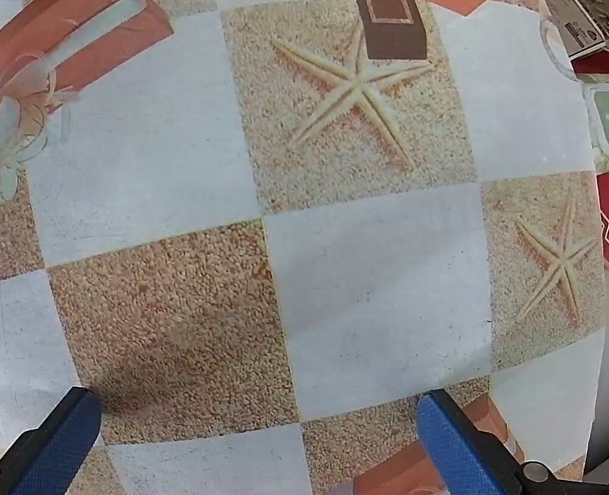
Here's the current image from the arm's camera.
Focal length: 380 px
Find the distance between the spot at column 501, row 52 and the camera. (in cm) Spell it out. Twenty-one centimetres.
What's the range from the camera to the spot at column 208, row 148 in cm? Spell it out. Nineteen centimetres.
how much farther is the spot at column 400, row 410 compared to the spot at column 87, row 148
(in cm) Spell it out. Three centimetres.
